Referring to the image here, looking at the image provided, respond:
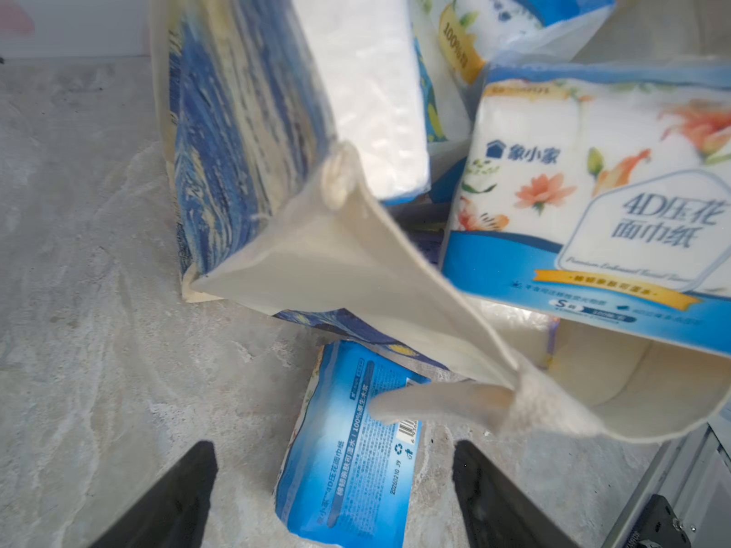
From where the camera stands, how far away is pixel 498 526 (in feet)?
0.236

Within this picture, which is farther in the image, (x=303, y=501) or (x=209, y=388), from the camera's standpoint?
(x=209, y=388)

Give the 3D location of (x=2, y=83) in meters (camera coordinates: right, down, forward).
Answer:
(-0.337, -0.166, 0.254)

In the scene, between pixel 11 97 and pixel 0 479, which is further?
pixel 11 97

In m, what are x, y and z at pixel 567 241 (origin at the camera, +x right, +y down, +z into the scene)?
(0.076, -0.011, 0.125)

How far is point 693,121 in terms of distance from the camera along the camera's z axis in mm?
107

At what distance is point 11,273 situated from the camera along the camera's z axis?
0.712 ft

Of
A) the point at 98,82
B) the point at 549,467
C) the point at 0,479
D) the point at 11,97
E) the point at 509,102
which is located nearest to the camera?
the point at 509,102

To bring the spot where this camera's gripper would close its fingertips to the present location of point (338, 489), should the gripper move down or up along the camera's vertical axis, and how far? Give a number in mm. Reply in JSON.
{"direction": "down", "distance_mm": 93}

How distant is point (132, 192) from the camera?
0.902ft

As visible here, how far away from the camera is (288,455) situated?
0.818 ft

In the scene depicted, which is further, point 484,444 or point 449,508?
point 484,444

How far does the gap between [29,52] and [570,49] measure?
1.518 feet

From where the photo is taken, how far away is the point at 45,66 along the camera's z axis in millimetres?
275

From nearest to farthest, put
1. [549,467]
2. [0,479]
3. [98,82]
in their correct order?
[0,479]
[98,82]
[549,467]

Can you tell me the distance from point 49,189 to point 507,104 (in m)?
0.355

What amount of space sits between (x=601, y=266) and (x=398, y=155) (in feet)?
0.289

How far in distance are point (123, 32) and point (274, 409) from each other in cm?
40.4

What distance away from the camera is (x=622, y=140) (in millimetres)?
110

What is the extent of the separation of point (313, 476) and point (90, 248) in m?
0.259

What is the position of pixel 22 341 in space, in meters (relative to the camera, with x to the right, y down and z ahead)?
(-0.264, 0.049, 0.208)

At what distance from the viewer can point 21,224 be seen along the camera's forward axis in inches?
9.02

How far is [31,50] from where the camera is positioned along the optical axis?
27.8 centimetres

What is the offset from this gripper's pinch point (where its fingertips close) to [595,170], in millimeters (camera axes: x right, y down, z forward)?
(87, -85, 20)

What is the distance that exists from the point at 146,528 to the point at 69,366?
0.248 meters

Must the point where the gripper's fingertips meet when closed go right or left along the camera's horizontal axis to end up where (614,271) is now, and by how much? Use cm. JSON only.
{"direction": "right", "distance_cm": 10.3}

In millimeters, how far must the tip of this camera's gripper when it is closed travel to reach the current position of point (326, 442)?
148
